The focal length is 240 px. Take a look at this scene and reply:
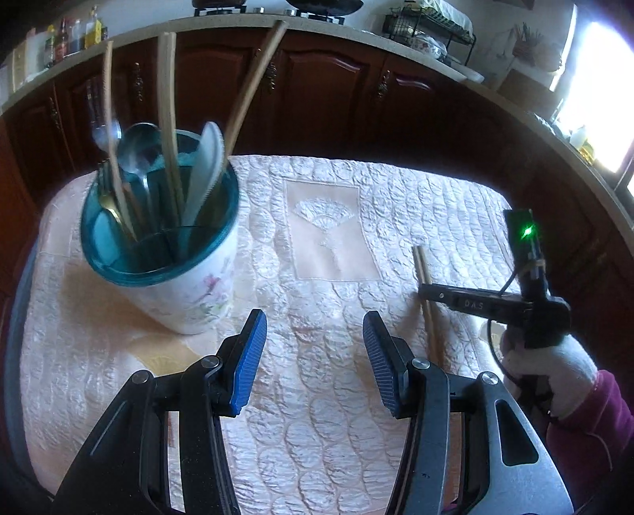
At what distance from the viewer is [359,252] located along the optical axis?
28.7cm

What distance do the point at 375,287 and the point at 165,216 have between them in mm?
222

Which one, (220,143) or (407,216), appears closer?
(220,143)

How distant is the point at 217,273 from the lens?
0.482 feet

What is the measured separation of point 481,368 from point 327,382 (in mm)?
193

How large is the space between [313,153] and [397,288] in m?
0.787

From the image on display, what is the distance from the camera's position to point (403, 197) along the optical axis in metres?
0.329

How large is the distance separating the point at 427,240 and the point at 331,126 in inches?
26.96

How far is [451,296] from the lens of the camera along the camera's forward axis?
230 mm

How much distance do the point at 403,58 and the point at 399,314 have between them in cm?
86.8

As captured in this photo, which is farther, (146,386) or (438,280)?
(438,280)

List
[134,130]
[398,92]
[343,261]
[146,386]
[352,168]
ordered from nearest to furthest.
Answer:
[146,386] → [134,130] → [343,261] → [352,168] → [398,92]

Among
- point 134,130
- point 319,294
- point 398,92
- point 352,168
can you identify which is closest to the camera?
point 134,130

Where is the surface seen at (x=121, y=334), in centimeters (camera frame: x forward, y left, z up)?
(17.1, 18.3, -7.3)

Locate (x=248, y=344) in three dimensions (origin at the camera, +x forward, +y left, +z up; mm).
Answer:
(92, 26, -35)

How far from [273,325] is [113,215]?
0.554 ft

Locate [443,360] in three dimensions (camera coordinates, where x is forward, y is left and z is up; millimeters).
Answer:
(223, -142, -111)

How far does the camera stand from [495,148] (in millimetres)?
635

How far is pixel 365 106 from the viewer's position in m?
0.763

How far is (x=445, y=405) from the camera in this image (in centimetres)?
5.5

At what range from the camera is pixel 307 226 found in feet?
0.954

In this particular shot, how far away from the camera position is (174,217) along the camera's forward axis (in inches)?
7.05

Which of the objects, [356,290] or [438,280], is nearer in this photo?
[356,290]
